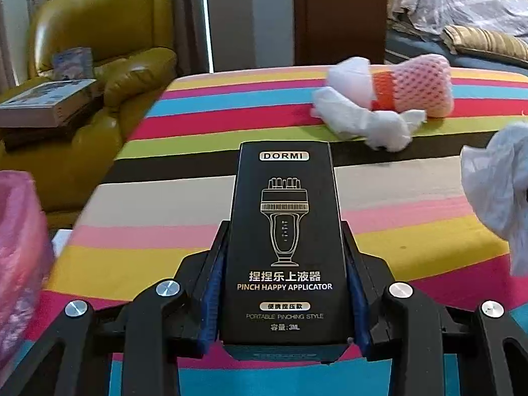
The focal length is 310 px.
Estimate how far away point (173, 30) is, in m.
1.571
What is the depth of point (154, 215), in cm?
23.2
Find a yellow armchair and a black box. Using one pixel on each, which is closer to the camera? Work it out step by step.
Yellow armchair: pixel (123, 18), depth ≈ 125.2 cm
Black box: pixel (286, 293), depth ≈ 8.8 cm
Compare the depths: 8.8 < 125.2
Closer: black box
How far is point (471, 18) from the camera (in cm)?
151.6
